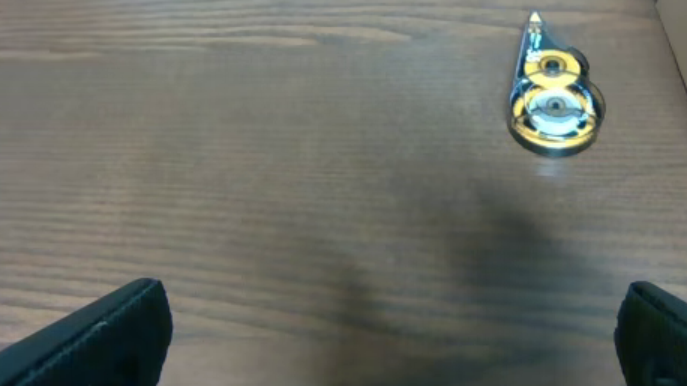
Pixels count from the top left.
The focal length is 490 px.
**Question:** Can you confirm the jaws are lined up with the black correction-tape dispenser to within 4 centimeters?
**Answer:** Nope.

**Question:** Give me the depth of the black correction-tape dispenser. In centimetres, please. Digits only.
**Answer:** 24.5

